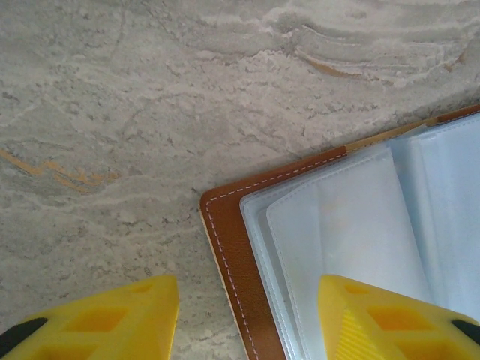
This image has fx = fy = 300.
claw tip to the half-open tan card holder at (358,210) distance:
1.9 inches
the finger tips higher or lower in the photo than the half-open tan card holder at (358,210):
lower
